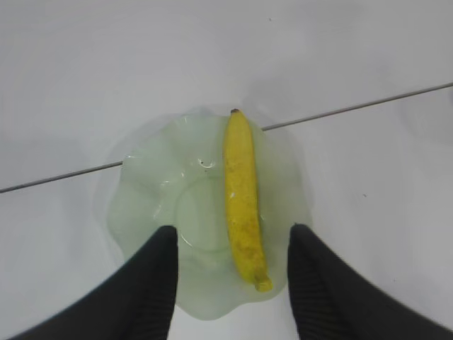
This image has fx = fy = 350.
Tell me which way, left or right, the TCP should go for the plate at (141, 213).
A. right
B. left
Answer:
B.
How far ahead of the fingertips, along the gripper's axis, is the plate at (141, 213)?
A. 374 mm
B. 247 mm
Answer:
B.
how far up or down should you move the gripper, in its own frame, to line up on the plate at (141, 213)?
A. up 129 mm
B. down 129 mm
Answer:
B.
